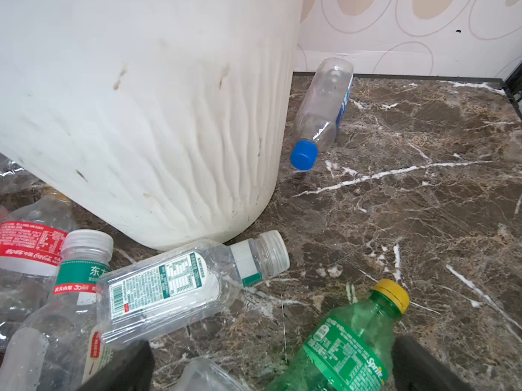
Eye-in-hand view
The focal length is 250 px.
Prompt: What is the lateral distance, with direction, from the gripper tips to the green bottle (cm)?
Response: Something like 4.8 centimeters right.

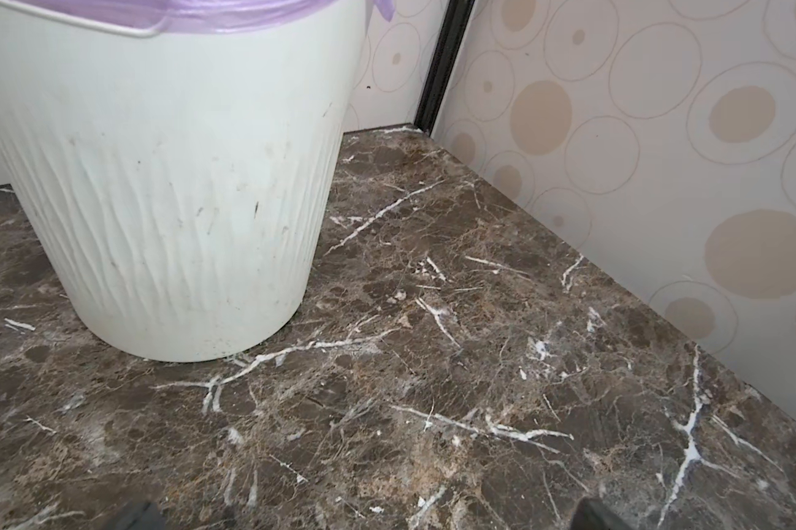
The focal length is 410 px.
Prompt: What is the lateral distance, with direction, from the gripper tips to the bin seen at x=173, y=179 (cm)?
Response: Something like 9.9 centimeters left.

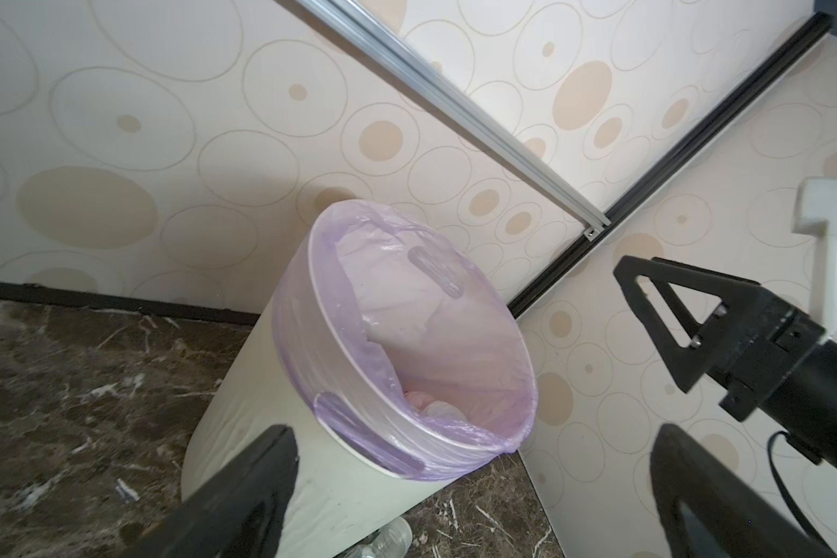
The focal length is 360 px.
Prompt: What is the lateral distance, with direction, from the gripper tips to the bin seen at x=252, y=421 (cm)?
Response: Something like 17.0 centimeters left.

